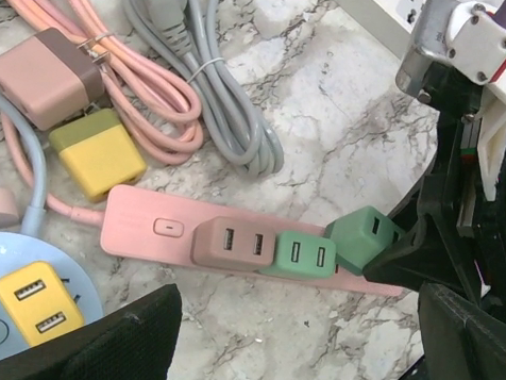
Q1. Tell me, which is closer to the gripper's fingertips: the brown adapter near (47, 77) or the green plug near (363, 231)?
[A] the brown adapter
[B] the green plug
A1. [B] the green plug

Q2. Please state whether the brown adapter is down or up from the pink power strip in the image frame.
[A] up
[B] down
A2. [A] up

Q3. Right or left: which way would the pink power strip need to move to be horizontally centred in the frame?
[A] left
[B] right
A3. [B] right

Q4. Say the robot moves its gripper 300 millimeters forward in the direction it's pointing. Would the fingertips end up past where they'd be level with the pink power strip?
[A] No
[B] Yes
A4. [B] Yes

